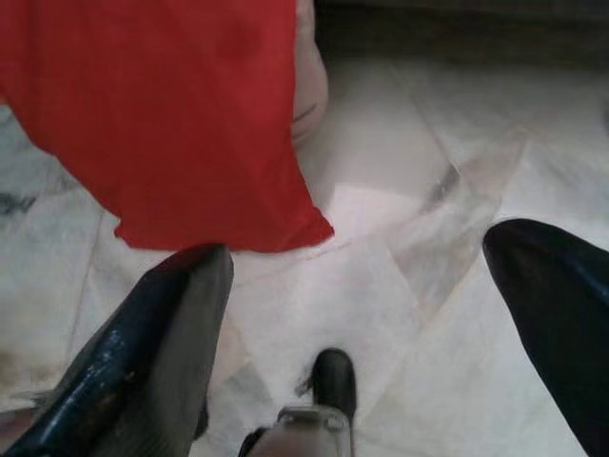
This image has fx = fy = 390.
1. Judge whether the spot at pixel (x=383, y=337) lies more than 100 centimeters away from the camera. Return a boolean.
False
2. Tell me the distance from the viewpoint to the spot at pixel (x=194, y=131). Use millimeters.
About 431 millimeters.
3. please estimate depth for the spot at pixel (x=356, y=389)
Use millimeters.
About 605 millimeters.
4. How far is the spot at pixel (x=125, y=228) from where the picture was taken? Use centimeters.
About 68.9 centimeters.
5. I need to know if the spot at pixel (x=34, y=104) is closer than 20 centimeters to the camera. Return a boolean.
False
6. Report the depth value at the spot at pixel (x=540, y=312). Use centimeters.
About 7.9 centimeters.
